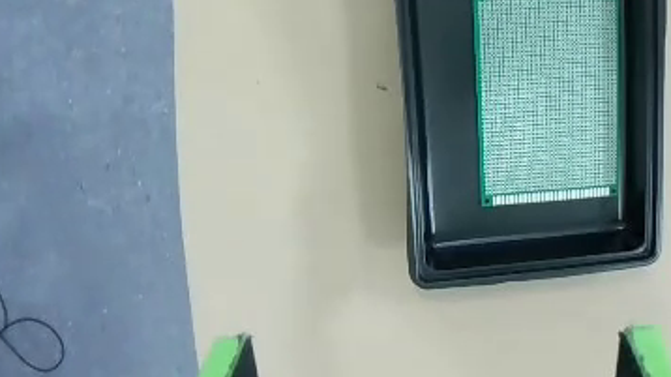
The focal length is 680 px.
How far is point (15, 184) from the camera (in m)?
1.207
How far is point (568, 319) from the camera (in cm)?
39.8
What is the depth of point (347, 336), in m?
0.388
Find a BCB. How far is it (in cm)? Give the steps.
Pixel: (546, 96)
Opposite edges: (477, 97), (620, 92)
Apparent size = sqrt((620 - 477)^2 + (97 - 92)^2) = 143 px
Real size ≈ 7.9 cm
Distance = focal length * real size / apparent size = 680 * 7.9 / 143 = 37.6 cm
